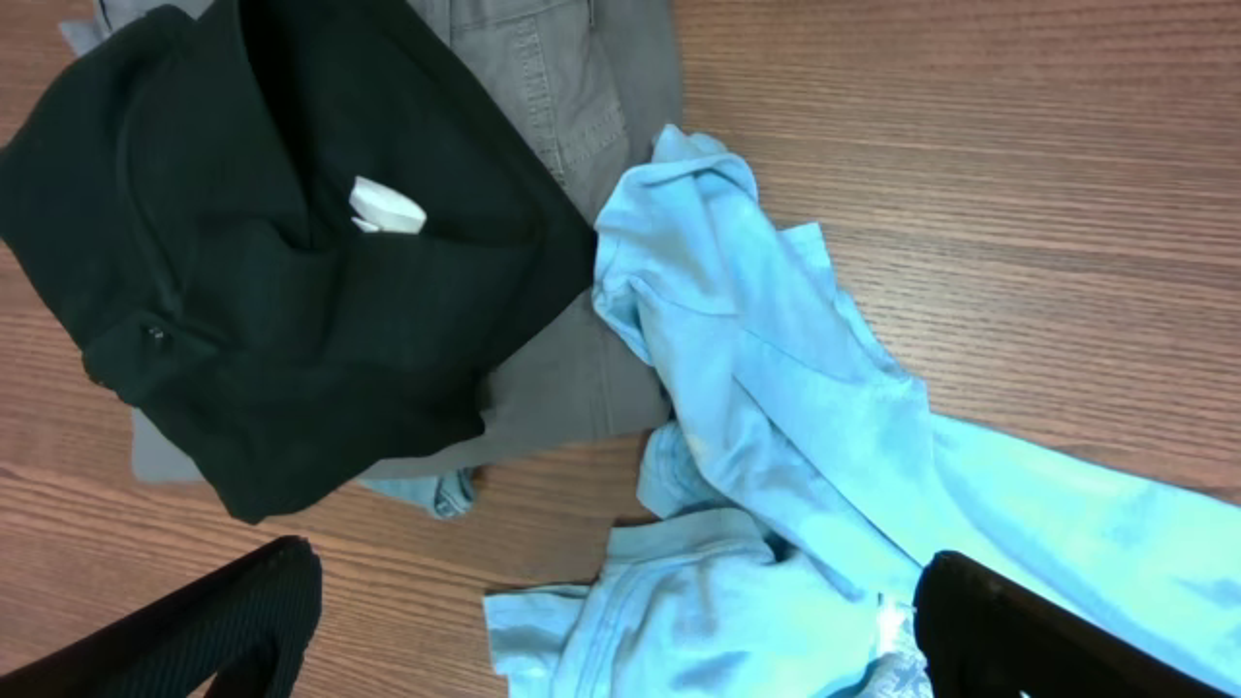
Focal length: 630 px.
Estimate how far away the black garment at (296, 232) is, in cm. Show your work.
Real span: about 19.8 cm
Edge pixels: (102, 383), (481, 90)
Apparent span = sqrt((481 - 102)^2 + (383 - 90)^2) = 479 px
Distance from the camera = focal length * real span / apparent span = 630 * 19.8 / 479 = 26.0 cm
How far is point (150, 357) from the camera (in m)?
0.26
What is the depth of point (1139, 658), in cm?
6.3
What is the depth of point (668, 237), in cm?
25.4
